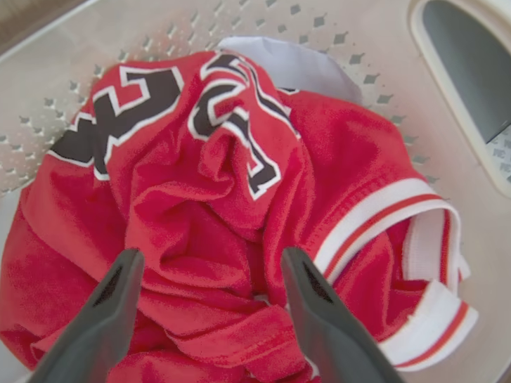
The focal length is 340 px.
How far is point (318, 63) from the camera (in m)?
0.18
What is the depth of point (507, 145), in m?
0.32
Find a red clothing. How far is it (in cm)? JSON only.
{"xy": [209, 169], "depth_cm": 13.4}
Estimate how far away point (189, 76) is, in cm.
14.9
